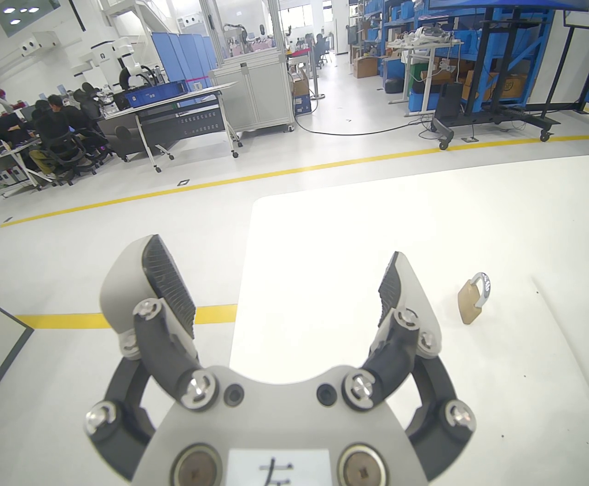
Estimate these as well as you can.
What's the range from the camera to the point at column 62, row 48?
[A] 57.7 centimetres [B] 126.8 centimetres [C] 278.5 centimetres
[C]
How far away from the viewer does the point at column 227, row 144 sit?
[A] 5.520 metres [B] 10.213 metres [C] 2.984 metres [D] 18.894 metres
[C]
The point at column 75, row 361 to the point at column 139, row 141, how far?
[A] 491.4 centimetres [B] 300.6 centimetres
[B]
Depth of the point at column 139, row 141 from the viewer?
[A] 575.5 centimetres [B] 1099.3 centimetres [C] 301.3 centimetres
[C]
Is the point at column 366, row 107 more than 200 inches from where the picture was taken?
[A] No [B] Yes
[A]
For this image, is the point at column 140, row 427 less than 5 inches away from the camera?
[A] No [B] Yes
[B]
